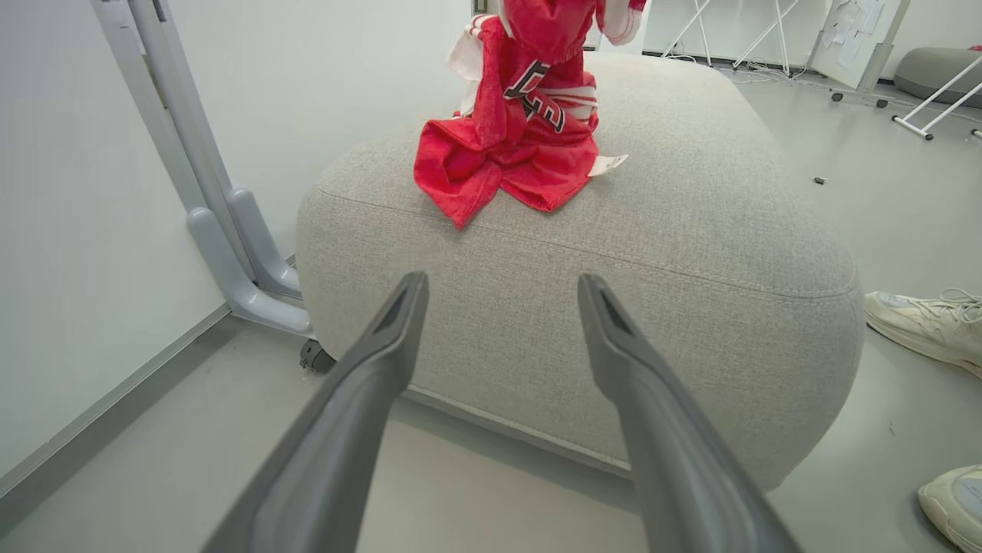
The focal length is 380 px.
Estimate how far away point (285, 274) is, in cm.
61.2
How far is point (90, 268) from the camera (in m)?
0.397
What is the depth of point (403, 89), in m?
0.884
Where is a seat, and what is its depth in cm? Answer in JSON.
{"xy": [652, 253], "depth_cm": 28.1}
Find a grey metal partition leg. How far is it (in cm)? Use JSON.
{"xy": [231, 253], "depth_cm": 54.9}
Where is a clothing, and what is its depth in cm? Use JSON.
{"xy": [522, 138], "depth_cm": 34.5}
